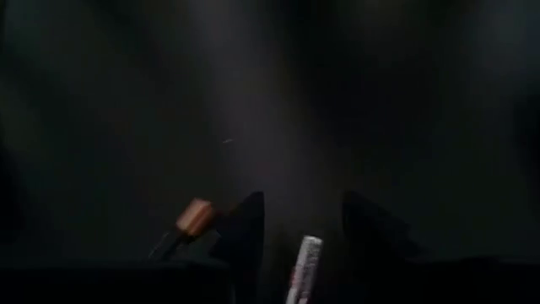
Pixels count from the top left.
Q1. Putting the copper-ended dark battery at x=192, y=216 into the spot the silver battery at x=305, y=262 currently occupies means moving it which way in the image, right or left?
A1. right

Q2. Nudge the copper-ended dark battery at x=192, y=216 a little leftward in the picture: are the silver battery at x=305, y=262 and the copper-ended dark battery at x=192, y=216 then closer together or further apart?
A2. further apart

